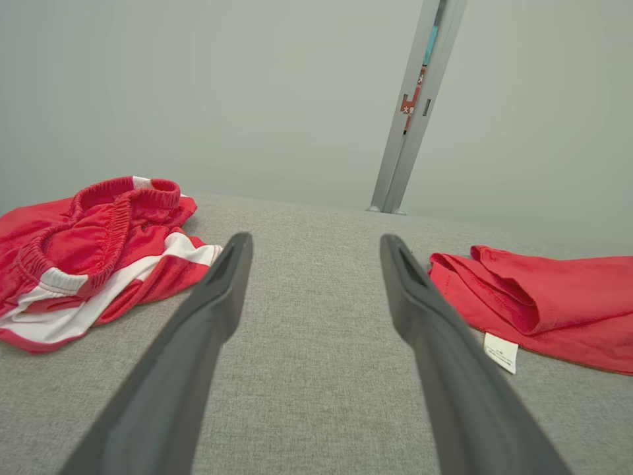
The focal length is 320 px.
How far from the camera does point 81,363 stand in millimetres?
202

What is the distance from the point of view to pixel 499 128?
0.697 m

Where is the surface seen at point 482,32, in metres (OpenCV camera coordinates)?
(0.315, -0.390, 0.599)

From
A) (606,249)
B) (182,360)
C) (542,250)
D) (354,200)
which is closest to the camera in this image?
(182,360)

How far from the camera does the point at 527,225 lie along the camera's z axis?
0.826 m

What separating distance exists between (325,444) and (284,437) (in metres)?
0.024

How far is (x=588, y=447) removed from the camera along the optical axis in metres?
0.209

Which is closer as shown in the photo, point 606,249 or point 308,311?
point 308,311

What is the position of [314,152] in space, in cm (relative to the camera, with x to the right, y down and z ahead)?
(-0.6, -18.7, 70.4)

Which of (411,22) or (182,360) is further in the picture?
(411,22)

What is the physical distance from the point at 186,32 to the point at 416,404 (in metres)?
0.680

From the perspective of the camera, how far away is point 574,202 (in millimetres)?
800

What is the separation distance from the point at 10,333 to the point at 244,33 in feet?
1.941

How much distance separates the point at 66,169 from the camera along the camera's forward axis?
69.2 cm

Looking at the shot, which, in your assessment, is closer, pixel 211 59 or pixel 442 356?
pixel 442 356

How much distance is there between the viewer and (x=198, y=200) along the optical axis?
413 millimetres

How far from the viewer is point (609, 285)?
1.054 feet

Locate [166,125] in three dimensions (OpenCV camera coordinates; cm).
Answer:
(-31.5, -23.7, 65.6)

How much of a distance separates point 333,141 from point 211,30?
316 millimetres

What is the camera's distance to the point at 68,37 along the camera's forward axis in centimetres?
56.0

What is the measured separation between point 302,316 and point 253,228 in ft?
0.464

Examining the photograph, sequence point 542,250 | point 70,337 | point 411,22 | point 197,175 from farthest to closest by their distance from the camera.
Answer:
point 197,175, point 411,22, point 542,250, point 70,337

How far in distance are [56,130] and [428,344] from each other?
85.6 centimetres
